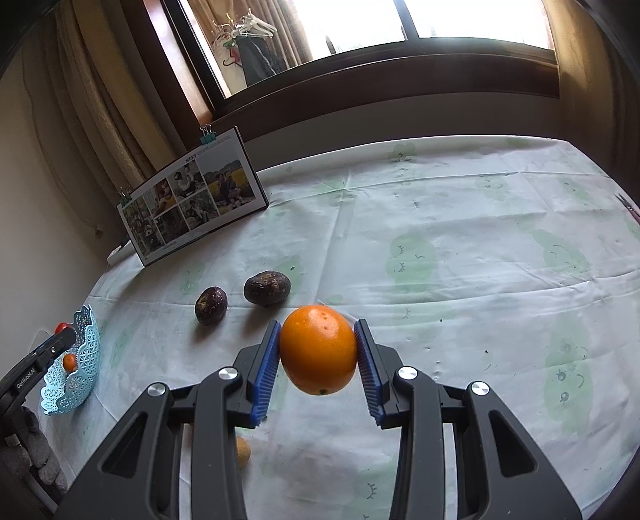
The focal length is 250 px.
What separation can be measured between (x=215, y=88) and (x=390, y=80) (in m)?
0.617

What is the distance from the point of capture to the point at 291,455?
118 mm

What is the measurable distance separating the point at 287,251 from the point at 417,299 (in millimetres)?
152

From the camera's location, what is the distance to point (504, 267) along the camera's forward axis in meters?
0.156

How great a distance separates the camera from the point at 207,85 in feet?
2.150

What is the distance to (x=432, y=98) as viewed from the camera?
48.1 centimetres

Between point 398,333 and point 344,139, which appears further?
point 344,139

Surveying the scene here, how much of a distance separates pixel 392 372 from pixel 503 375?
0.312 ft

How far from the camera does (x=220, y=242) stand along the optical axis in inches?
13.69

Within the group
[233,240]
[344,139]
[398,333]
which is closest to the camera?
[398,333]

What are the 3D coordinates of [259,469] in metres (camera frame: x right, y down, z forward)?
(-0.038, 0.133, 0.114)

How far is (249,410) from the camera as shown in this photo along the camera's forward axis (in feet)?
0.202

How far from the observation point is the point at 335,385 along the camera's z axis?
98 mm

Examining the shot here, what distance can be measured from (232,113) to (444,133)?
0.628 meters

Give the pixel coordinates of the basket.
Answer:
(82,364)

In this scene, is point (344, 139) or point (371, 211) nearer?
point (371, 211)

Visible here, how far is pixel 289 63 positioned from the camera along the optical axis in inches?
59.49

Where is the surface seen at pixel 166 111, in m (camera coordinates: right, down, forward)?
(-0.549, -0.553, 0.633)
